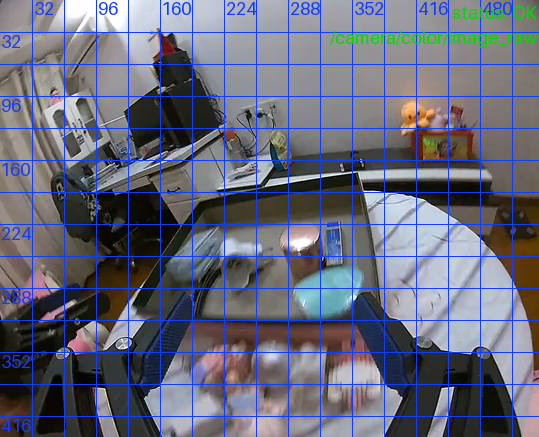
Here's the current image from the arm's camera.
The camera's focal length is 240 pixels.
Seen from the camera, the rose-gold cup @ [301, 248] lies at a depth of 25 cm.
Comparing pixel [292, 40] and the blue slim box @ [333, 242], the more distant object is pixel [292, 40].
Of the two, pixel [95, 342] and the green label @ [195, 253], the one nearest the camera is the green label @ [195, 253].
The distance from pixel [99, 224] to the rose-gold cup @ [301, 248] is 190 cm.
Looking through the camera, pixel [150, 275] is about 29 cm away.
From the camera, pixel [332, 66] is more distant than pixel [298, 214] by 67 cm.
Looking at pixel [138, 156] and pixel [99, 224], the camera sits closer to pixel [99, 224].
